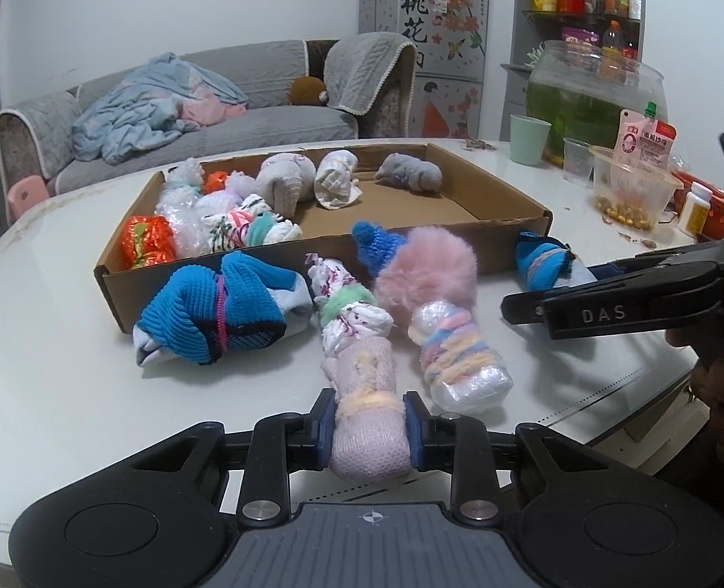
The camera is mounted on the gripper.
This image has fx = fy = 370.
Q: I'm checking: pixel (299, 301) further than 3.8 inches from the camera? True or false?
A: True
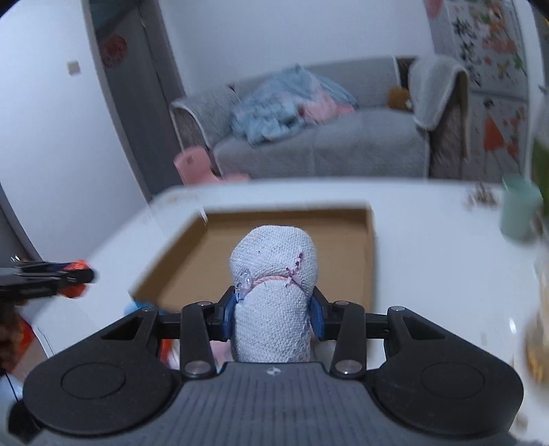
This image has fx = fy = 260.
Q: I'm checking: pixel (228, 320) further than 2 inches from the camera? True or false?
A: True
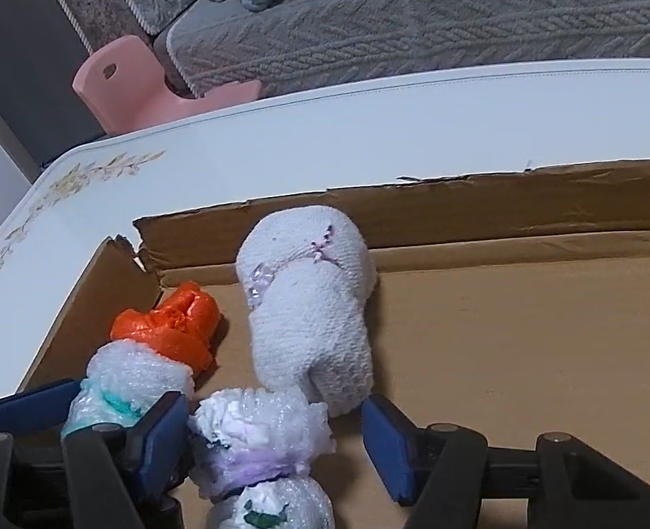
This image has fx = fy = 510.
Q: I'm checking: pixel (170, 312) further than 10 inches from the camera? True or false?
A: False
